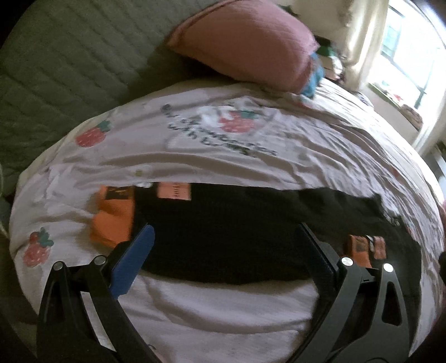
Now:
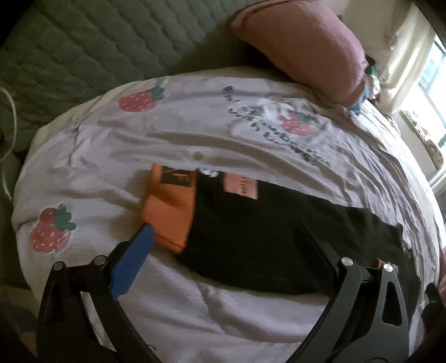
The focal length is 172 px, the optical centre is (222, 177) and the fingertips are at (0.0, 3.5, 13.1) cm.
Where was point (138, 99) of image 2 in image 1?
[90, 135]
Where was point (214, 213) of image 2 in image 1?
[150, 217]
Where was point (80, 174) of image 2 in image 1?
[53, 203]
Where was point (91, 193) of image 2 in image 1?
[61, 216]
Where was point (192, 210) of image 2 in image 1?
[131, 217]
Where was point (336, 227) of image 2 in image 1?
[283, 212]
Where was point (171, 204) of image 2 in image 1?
[115, 214]
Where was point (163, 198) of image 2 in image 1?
[109, 211]
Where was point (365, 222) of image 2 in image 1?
[324, 201]
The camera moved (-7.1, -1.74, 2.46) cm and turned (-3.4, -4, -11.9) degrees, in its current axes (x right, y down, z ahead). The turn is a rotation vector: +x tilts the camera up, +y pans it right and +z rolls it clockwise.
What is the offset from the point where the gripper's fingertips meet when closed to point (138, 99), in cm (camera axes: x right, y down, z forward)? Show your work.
Match in image 1: (90, 135)
Lens distortion: too large to triangulate
Depth by eye ≈ 22.1 cm
Right of the camera ≈ -12.8 cm
Down from the camera ≈ -12.0 cm
From the fingertips = (right, down, depth) − fingertips = (-12.8, -12.0, 22.1) − (0.0, 3.5, 13.1) = (-12.8, -15.5, 9.0) cm
Would the fingertips close on that exact spot? no
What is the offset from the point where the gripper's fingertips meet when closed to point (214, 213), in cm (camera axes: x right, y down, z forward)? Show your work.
Match in image 1: (150, 217)
Lens distortion: too large to triangulate
Depth by eye ≈ 17.0 cm
Right of the camera = (x − centre x) × depth ÷ focal length = (214 − 222) × 17.0 ÷ 172 = -0.8 cm
Down from the camera = (y − centre y) × depth ÷ focal length = (213 − 177) × 17.0 ÷ 172 = 3.6 cm
From the fingertips = (right, down, depth) − fingertips = (-0.8, 3.6, 17.0) − (0.0, 3.5, 13.1) = (-0.8, 0.1, 3.9) cm
Would the fingertips close on that exact spot? no
